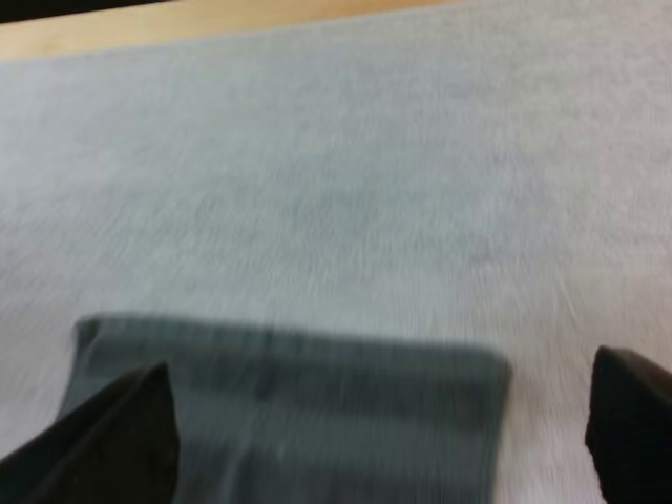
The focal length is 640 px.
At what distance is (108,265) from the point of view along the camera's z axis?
1.516ft

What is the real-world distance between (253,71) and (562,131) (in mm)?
232

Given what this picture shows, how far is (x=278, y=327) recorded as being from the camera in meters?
0.405

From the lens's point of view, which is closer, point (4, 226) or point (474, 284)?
point (474, 284)

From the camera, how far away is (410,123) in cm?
43.0

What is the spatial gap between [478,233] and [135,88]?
1.007 ft

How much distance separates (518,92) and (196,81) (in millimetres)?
246

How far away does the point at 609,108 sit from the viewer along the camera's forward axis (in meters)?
0.392

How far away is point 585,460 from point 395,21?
320 millimetres

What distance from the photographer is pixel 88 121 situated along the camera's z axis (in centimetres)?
52.1

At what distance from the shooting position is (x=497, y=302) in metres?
0.370

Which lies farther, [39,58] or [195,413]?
[39,58]

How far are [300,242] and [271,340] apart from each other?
68mm

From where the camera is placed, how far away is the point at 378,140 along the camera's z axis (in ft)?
1.422

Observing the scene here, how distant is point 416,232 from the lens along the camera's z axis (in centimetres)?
40.0

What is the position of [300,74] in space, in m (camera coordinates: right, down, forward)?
(-0.032, -0.139, 0.475)

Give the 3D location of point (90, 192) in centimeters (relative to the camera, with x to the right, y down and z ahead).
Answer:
(-19.3, -5.3, 49.2)

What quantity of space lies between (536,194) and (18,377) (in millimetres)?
368

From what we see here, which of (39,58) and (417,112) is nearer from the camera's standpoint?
(417,112)

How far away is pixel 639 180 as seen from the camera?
371 mm

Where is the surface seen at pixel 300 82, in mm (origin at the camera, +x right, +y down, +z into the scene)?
(-31, -132, 472)
